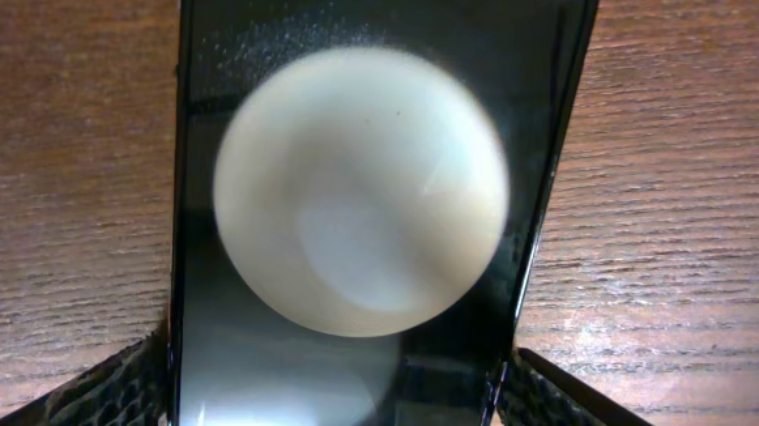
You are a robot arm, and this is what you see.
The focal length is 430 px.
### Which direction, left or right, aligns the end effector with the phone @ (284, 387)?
Relative to the end effector, the phone @ (284, 387) falls on the left.

